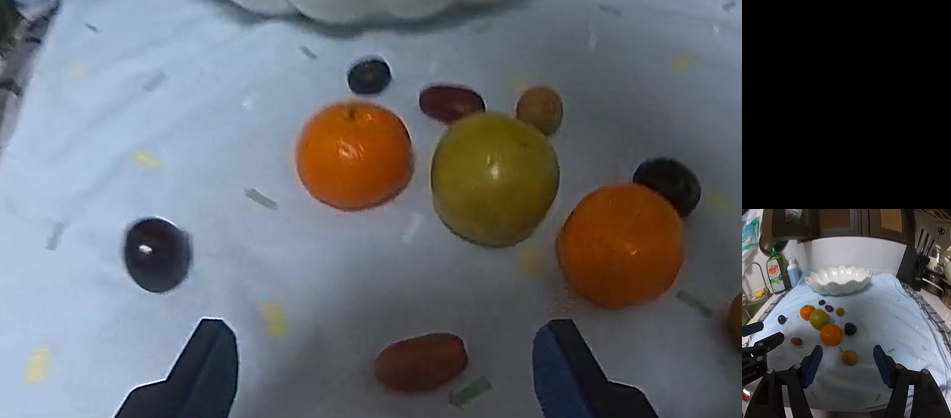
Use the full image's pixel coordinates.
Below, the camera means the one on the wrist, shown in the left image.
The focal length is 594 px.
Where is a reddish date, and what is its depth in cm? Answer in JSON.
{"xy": [422, 361], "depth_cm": 17.7}
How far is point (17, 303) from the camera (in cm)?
20.5
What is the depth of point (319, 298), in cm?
20.8
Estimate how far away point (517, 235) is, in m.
0.211
